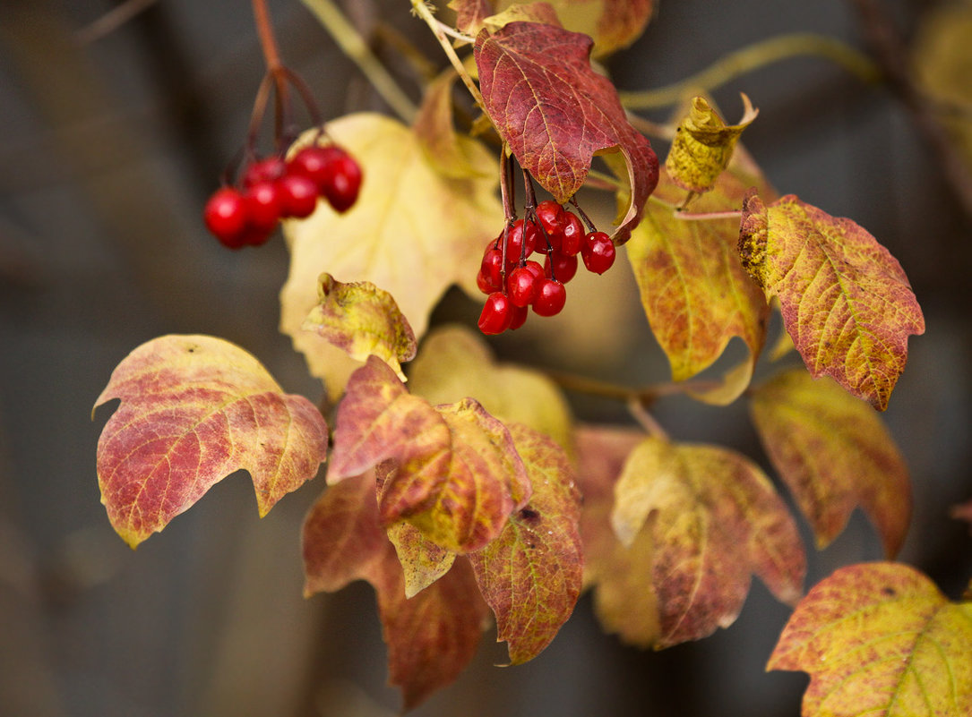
[request] What is the length of the berry cluster @ (281,193) at its widest or tallest, whichever is longer? Round it. Tell me briefly.
[reply] The length of the berry cluster @ (281,193) is about 2 inches.
[request] Which has the larger depth value, the leaf with brown spot @ (535,554) or the berry cluster @ (281,193)? Answer in a sentence.
[reply] Checking the leaf with brown spot @ (535,554) against the berry cluster @ (281,193), the farther from the camera turns out to be the berry cluster.
[request] dist the berry cluster @ (281,193) to the leaf with brown spot @ (535,554)? Round it. Answer in a sentence.
[reply] Measured in 3D, the distance from the berry cluster @ (281,193) to the leaf with brown spot @ (535,554) is 6 inches.
[request] Could you tell me how long the red leaf @ (559,112) is in the real world? Round it. Answer in a sentence.
[reply] Based on the photo, the length of the red leaf @ (559,112) is estimated at 2 inches.
